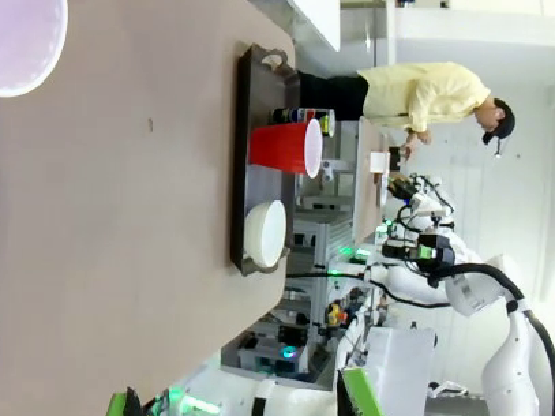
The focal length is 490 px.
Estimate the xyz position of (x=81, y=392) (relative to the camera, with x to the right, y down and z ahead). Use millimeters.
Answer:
(-202, 194, 464)

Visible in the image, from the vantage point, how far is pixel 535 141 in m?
4.20

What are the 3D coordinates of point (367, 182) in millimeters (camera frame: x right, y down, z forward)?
(476, -136, 2580)

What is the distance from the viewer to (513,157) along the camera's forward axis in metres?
4.30

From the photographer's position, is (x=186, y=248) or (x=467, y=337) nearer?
(x=186, y=248)

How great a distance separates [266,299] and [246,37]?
52.7 cm

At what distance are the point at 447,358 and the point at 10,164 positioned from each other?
4505 millimetres

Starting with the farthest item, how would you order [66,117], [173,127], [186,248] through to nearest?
[186,248]
[173,127]
[66,117]

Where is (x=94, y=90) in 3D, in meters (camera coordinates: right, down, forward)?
(-0.179, -0.117, 0.456)

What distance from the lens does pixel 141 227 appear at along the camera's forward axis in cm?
55.8

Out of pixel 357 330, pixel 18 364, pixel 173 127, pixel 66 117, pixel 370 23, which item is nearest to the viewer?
pixel 18 364

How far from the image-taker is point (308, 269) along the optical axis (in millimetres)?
2771

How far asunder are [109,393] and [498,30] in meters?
4.31

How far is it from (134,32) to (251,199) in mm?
426

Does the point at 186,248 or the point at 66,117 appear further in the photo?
the point at 186,248

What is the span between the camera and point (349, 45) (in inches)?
161.08

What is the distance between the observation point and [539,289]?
4201mm

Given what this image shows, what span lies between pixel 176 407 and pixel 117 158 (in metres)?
0.64

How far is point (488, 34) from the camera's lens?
385.6 centimetres

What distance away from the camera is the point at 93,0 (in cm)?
43.5

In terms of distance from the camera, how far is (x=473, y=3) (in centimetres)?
398.6

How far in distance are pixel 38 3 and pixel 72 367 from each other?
0.36 m
